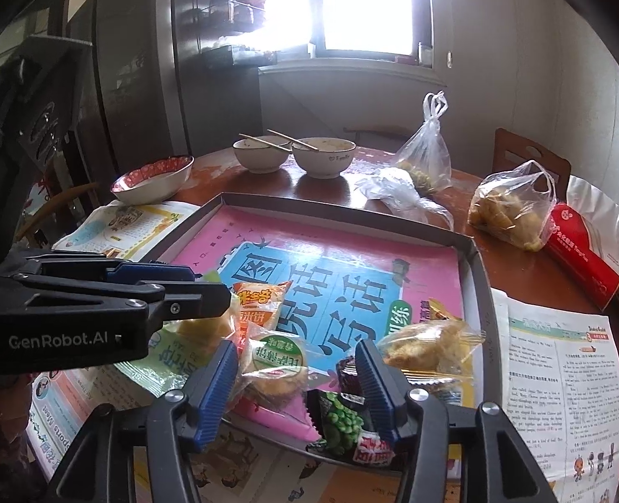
* **pixel (x=203, y=345) camera depth:** 0.130 m
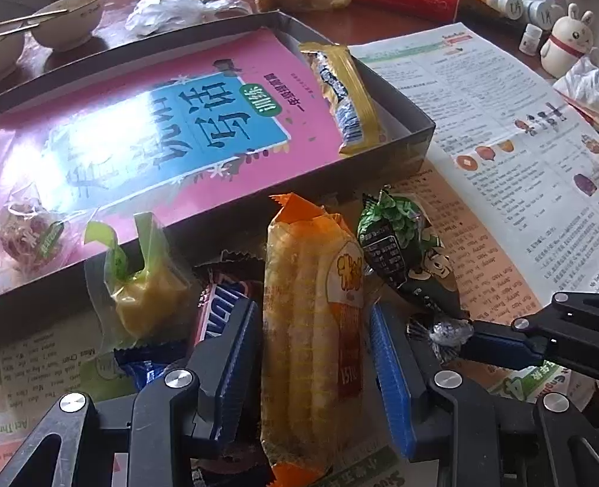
* **pixel (x=425, y=26) camera depth:** 0.425 m
